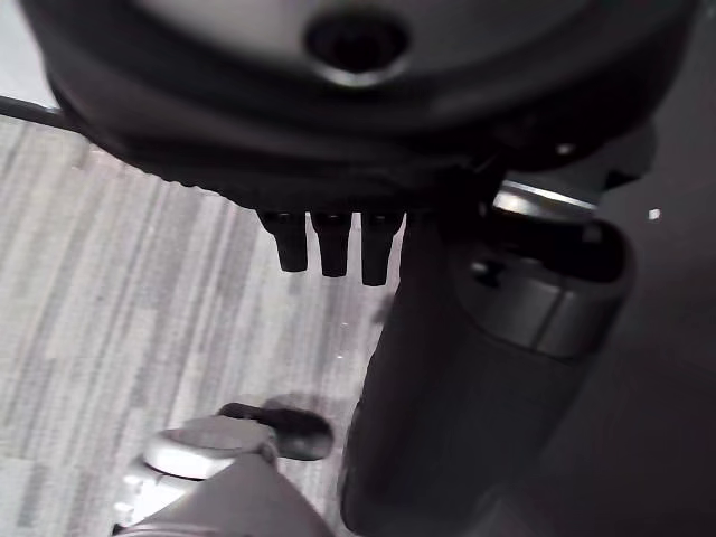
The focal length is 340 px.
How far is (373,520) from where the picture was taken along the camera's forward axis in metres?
0.149

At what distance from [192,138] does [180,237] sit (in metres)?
0.686

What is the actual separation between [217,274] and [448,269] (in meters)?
0.657

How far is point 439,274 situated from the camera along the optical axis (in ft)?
0.246

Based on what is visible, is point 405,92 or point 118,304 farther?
point 118,304

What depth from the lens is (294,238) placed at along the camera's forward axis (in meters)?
0.168

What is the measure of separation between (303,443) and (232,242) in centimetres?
39.6

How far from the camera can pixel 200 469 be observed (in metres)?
0.283

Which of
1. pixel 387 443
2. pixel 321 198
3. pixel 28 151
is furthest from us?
pixel 28 151

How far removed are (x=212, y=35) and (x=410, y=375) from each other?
0.107 metres

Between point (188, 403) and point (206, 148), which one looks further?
point (188, 403)

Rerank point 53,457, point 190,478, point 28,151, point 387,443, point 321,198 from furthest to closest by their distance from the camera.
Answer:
1. point 28,151
2. point 53,457
3. point 190,478
4. point 387,443
5. point 321,198

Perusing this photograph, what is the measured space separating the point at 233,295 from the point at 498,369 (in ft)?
2.088

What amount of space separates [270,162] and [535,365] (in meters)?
0.069

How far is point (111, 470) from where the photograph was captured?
579 millimetres

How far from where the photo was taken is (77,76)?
0.208 ft

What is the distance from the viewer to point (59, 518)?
558 mm

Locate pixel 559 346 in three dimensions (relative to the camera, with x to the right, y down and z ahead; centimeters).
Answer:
(3.6, 1.2, 6.2)

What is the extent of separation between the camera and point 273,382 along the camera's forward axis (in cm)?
62.4

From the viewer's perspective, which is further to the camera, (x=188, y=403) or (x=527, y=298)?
(x=188, y=403)

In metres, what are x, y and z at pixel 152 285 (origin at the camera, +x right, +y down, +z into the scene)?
(-0.393, 0.012, 0.640)

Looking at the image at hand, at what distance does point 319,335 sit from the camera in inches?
25.60

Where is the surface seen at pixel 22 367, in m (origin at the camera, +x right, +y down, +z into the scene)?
(-0.599, 0.156, 0.592)
